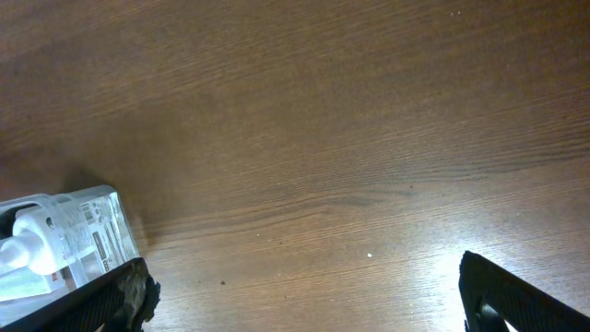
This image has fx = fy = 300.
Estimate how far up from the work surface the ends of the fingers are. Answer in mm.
Approx. 245 millimeters.
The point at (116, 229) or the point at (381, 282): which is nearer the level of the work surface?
The point at (381, 282).
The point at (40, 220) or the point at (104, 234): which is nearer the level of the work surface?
The point at (104, 234).
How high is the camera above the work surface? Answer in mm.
Approx. 333 millimeters.
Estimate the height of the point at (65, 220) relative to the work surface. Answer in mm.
Approx. 83 millimeters.
